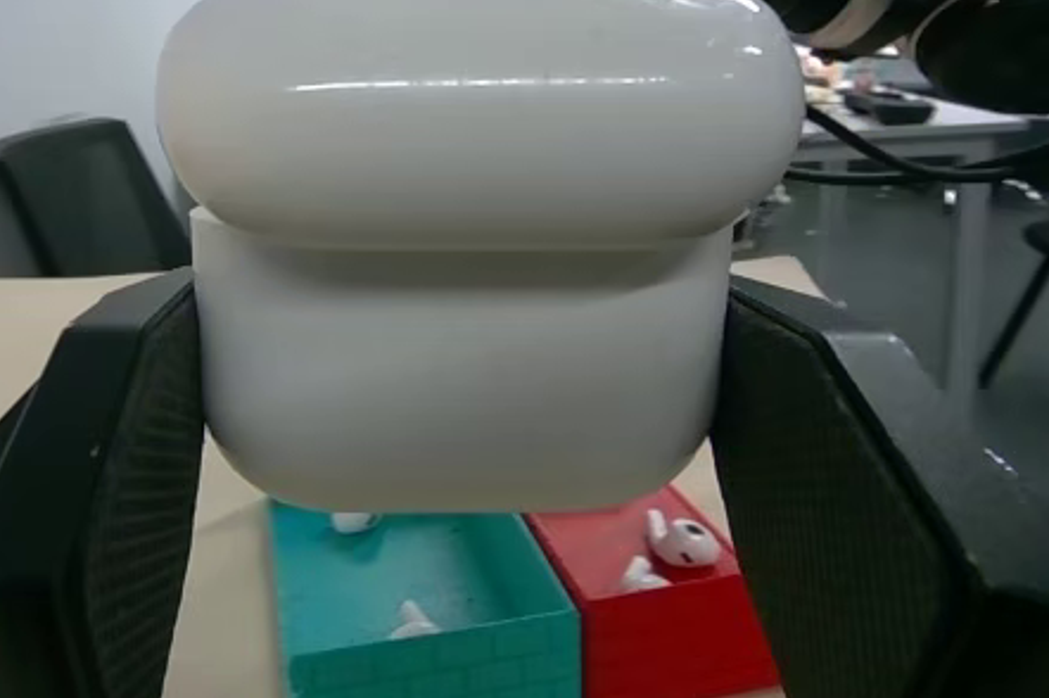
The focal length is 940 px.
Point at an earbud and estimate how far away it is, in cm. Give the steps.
Position in the image: (684, 544)
Edge pixels: (647, 532), (720, 554)
Span in the image = √((720 - 647)² + (554 - 532)²) = 76 px
Physical span ≈ 2.5 cm
Depth = focal length · physical span / span in the image = 940 · 2.5 / 76 = 30.9 cm
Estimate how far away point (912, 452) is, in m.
0.063
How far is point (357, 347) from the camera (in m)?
0.084
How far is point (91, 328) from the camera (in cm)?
7.9
